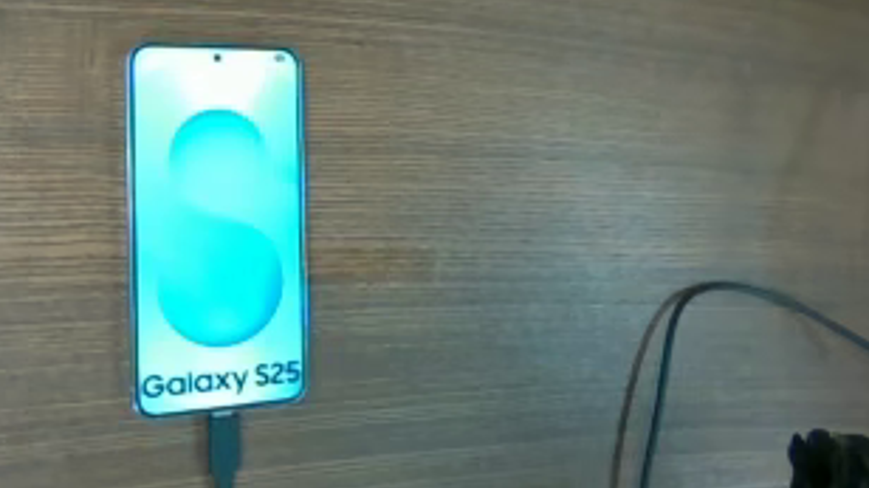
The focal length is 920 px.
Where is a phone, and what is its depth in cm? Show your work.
Location: (215, 179)
Edges: (211, 49), (223, 408)
Span in pixels = √((223 - 211)² + (408 - 49)²) = 359 px
Physical span ≈ 14.3 cm
Distance from the camera = focal length · physical span / span in pixels = 920 · 14.3 / 359 = 36.6 cm
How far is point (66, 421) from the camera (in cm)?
34.7
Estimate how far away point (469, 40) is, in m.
0.426
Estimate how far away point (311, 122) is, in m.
0.392
